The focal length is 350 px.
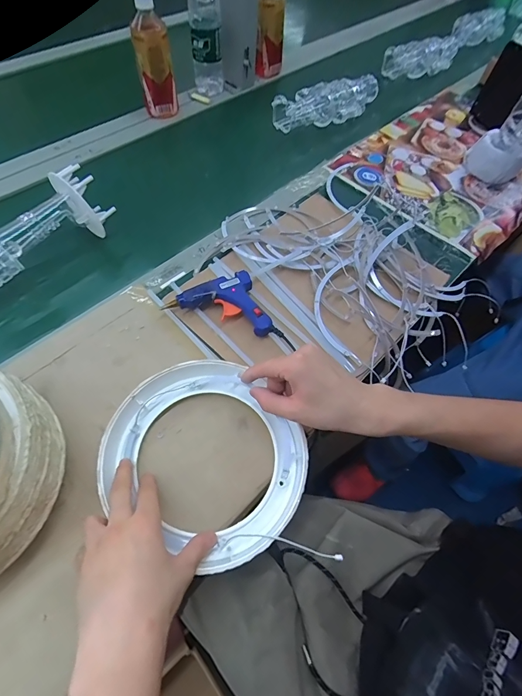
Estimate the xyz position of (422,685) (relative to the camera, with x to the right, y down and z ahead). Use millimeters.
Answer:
(151, 316, 326)

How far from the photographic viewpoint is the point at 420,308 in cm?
52.6

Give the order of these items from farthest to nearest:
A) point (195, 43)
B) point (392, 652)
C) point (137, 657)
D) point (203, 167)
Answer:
point (203, 167)
point (195, 43)
point (392, 652)
point (137, 657)

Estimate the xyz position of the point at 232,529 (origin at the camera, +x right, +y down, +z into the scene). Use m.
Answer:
(-0.029, 0.189, 0.366)

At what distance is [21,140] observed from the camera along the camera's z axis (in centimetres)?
118.9

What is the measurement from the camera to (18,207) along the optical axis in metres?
0.554

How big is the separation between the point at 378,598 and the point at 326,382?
27.7 cm

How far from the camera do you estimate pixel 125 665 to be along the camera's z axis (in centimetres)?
22.0

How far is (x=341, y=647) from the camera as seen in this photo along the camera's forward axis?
0.400 metres

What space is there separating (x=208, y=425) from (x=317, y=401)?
0.477 feet

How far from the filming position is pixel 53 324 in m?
0.573

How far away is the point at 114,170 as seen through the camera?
0.838 metres

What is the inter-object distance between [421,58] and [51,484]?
122.7 cm

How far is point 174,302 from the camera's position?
0.497 metres

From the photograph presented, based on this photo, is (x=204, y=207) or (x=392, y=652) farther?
(x=204, y=207)

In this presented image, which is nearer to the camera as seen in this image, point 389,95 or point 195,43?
point 195,43

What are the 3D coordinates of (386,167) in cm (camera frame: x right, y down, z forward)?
(25.8, -36.8, 72.9)

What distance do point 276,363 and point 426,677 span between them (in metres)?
0.330

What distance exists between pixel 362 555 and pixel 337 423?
0.210 meters

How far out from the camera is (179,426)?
1.380 ft

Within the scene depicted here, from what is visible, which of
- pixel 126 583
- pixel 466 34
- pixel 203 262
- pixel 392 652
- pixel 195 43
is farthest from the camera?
pixel 466 34

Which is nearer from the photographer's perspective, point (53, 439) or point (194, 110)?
point (53, 439)

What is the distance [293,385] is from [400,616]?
287 mm
